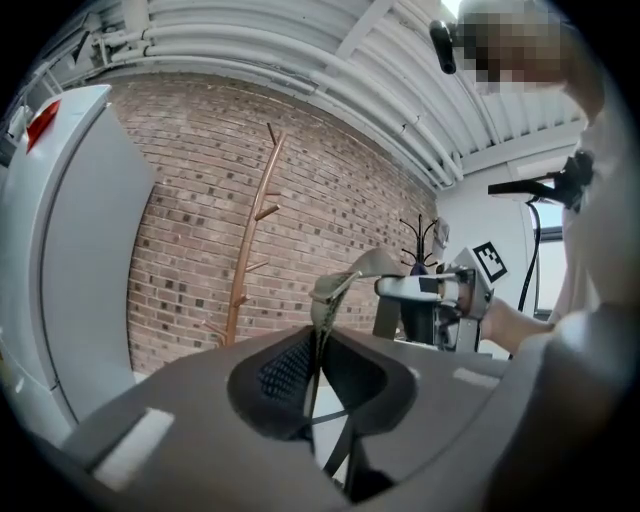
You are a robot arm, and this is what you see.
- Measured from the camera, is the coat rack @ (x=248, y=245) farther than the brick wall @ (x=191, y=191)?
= No.
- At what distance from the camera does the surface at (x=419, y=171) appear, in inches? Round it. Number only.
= 60
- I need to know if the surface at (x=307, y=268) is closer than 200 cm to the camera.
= Yes.
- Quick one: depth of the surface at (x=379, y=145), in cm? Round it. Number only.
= 127
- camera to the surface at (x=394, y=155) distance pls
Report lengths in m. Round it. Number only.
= 1.37
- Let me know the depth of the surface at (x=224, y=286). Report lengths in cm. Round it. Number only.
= 70
